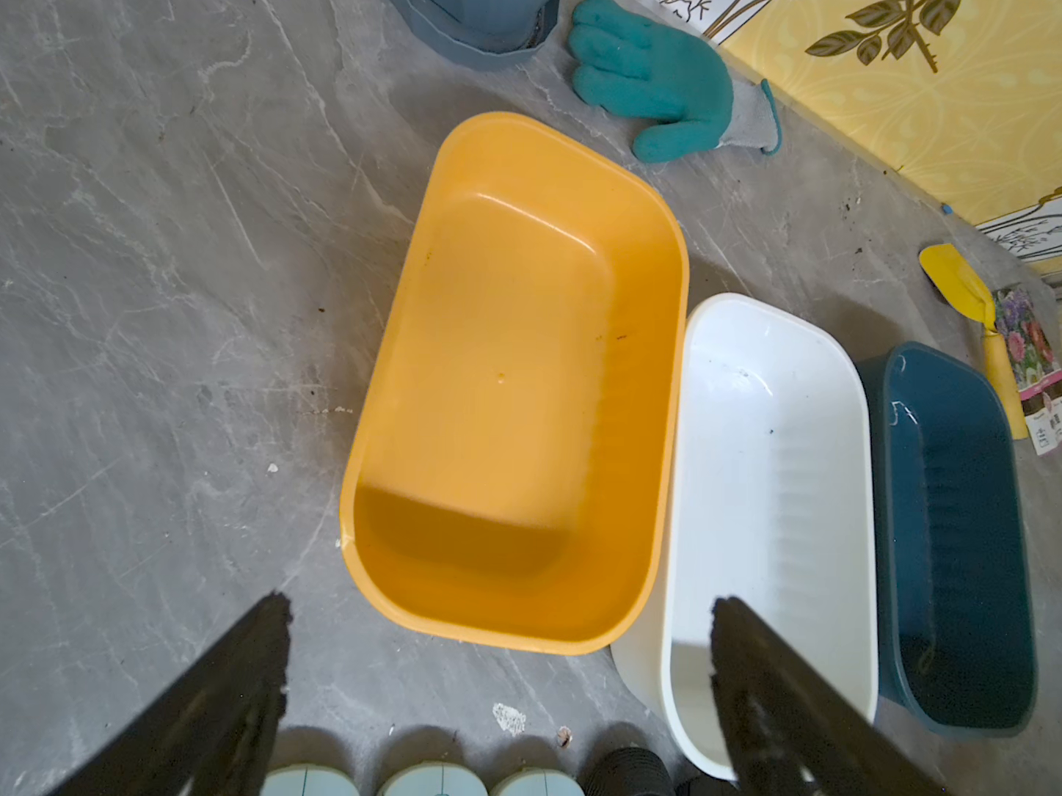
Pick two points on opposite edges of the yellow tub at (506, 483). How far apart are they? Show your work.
Actual size ≈ 24.7 cm
Edge pixels: (470, 641), (593, 152)
Apparent size = √((593 − 470)² + (641 − 152)²) = 504 px
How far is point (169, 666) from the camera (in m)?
0.219
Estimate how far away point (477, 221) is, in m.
0.316
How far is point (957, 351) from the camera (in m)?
0.515
